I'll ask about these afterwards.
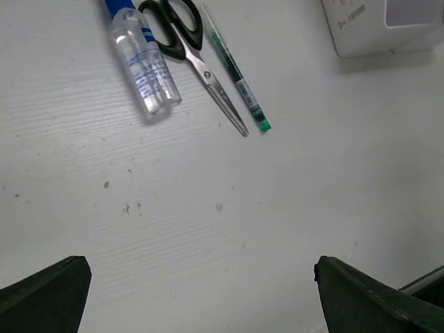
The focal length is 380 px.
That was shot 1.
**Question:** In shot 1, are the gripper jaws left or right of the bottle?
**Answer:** right

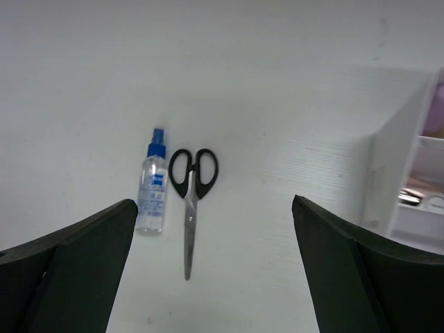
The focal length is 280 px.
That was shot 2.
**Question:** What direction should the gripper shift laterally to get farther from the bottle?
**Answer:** right

